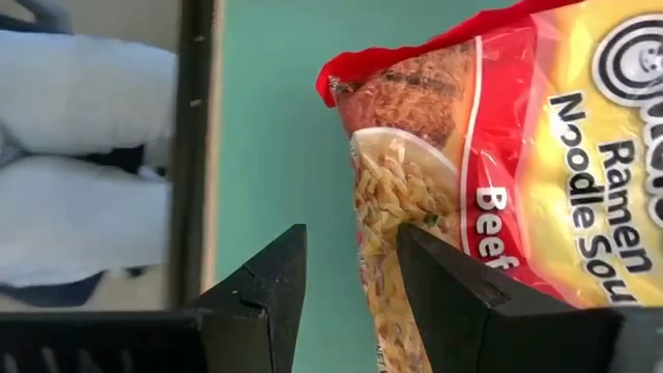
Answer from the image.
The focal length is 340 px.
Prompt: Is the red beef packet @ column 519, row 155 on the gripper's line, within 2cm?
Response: no

